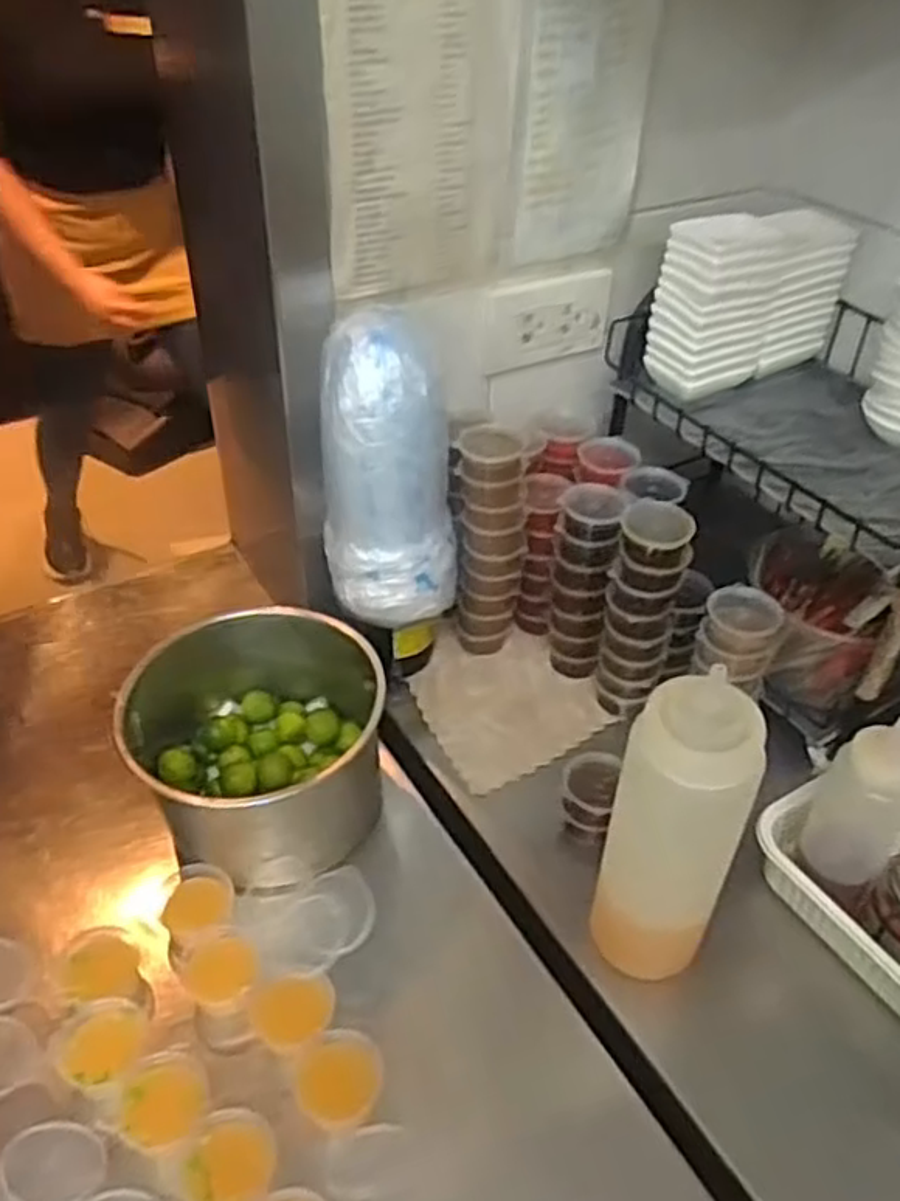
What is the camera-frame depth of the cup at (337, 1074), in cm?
52.9
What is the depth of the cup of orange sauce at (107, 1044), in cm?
53.8
